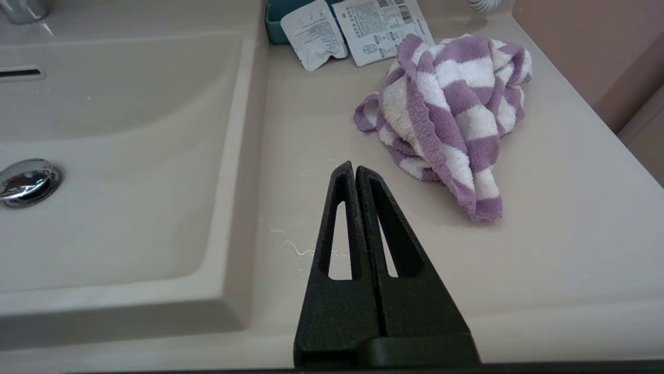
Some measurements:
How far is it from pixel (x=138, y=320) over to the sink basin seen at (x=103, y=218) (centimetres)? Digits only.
19

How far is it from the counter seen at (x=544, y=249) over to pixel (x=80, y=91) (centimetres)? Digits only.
54

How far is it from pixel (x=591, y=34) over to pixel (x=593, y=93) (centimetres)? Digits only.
13

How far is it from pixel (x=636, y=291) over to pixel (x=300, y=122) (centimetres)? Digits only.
33

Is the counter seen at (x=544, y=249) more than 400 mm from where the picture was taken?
No

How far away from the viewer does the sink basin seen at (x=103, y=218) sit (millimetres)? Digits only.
361

